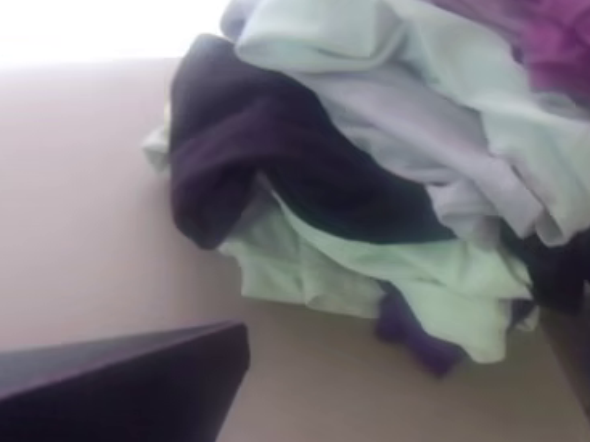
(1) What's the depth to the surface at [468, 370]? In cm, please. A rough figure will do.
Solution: Approximately 33 centimetres
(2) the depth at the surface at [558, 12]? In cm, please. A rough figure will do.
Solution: Approximately 23 centimetres
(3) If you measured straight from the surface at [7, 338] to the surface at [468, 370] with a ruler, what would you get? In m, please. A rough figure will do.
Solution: Approximately 0.29 metres
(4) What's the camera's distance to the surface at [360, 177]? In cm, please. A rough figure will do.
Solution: Approximately 29 centimetres
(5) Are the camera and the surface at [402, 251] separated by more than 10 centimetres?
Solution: Yes
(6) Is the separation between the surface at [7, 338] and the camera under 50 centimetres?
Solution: Yes
